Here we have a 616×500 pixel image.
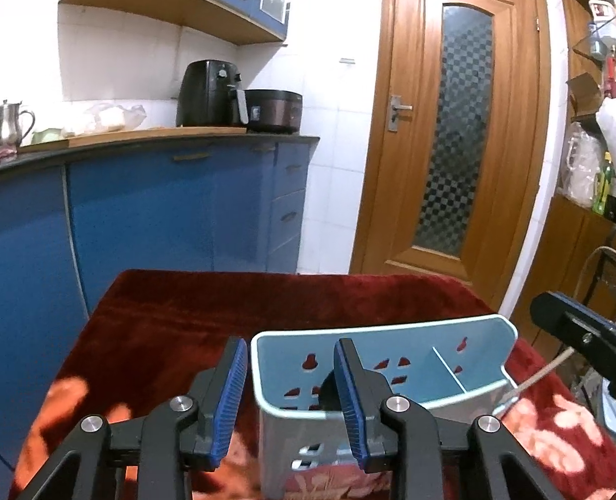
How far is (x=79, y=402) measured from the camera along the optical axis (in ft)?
0.615

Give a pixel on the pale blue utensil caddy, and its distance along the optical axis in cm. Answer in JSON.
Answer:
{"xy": [417, 389], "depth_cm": 20.9}

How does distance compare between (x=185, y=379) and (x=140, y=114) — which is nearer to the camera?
(x=185, y=379)

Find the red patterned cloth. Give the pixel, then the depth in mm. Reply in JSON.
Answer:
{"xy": [181, 319], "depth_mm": 326}

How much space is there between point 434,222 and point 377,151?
44.3 centimetres

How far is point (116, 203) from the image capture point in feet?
1.811

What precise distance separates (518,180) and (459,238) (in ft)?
1.409

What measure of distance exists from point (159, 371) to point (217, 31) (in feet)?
4.990

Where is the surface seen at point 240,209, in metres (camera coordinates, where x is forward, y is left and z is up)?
(1.042, 0.233, 0.143)

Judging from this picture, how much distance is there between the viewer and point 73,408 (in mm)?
180

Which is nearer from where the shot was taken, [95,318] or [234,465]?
[234,465]

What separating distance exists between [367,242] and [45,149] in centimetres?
142.1

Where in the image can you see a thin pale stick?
(538, 378)

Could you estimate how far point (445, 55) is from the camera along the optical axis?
44.42 inches

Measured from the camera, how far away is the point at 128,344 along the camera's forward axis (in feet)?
0.890

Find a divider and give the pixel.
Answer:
(449, 368)

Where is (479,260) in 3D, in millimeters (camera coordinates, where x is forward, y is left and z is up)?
(1371, -862, -41)

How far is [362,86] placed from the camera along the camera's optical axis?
4.340ft

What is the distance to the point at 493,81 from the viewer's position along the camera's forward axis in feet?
3.541

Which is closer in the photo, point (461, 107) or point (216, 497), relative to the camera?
point (216, 497)

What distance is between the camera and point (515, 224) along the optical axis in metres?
1.244
